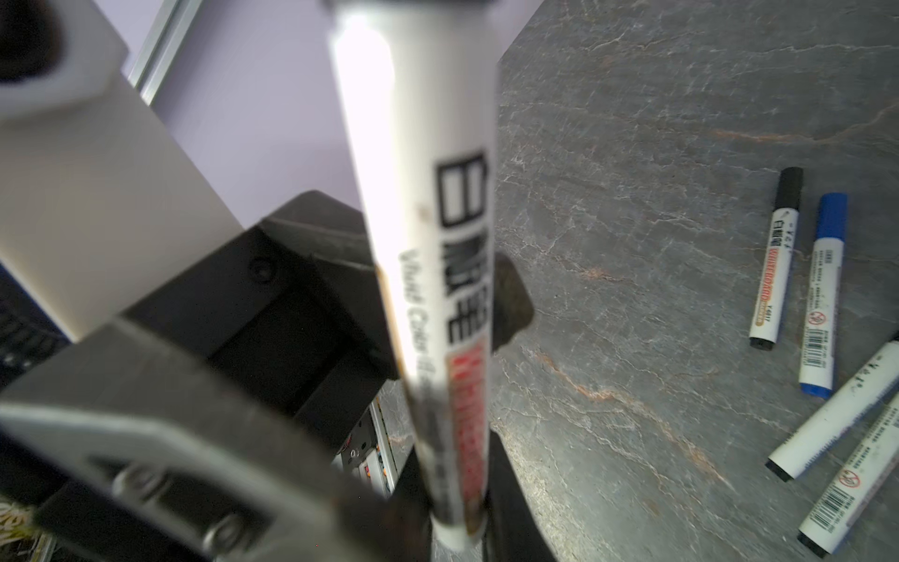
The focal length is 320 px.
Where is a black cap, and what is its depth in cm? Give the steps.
Pixel: (791, 174)
Opposite edges: (786, 207), (793, 166)
Size in the image = sqrt((793 - 786)^2 + (207 - 166)^2) = 42 px
Physical size ≈ 3.3 cm
Depth = focal length * physical size / size in the image = 320 * 3.3 / 42 = 25.1 cm
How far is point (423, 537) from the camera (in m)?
0.062
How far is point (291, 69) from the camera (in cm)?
49.5
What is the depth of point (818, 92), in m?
0.264
